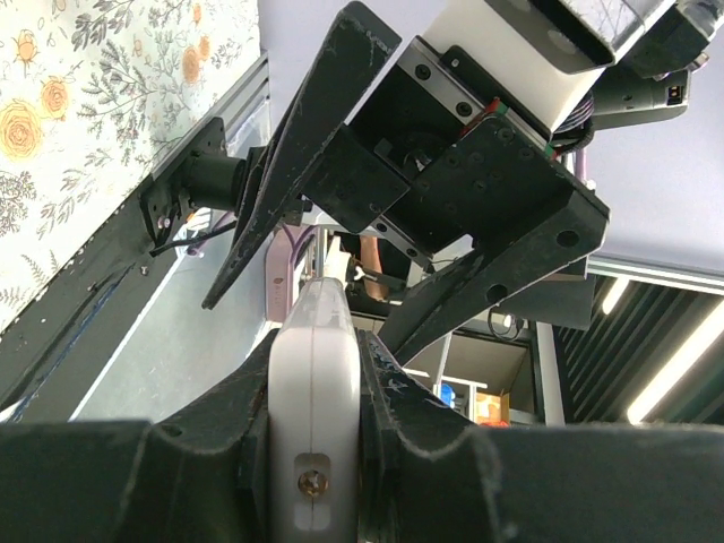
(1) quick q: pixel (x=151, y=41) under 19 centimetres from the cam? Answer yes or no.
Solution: No
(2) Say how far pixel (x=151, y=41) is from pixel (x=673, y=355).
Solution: Close to 372.5 centimetres.
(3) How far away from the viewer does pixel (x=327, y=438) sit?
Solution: Somewhere near 8.5 centimetres.
